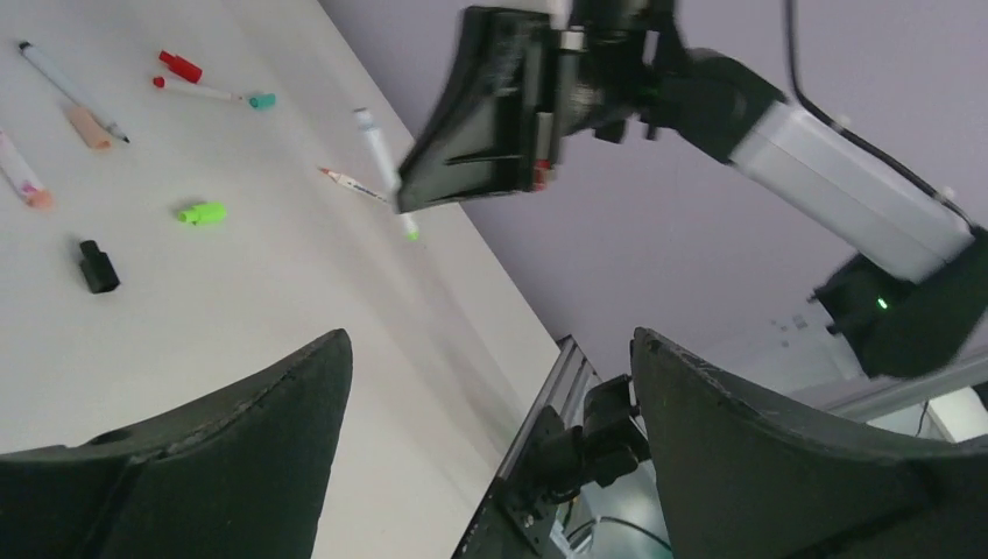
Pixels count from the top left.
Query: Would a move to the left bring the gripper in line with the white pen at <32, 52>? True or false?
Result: True
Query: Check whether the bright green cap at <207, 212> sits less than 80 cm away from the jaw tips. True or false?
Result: True
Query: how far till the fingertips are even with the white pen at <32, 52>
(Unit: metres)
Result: 0.27
